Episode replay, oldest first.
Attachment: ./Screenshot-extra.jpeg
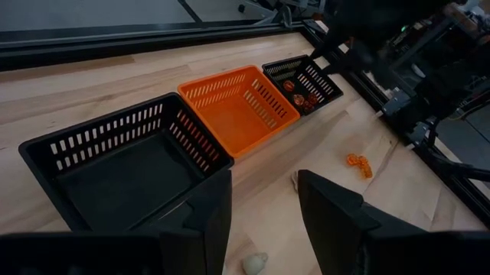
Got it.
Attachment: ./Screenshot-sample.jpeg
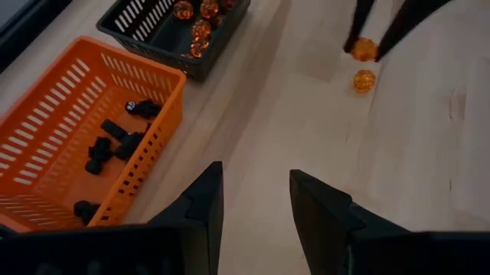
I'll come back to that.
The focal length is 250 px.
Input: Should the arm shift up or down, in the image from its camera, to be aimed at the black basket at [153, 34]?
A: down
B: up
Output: B
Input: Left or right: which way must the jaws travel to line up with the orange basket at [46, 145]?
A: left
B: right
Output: A
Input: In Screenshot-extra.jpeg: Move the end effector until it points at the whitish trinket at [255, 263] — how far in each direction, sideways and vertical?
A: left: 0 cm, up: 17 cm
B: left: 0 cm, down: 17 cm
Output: B
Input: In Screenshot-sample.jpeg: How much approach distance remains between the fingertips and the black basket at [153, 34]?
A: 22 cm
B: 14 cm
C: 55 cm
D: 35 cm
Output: A
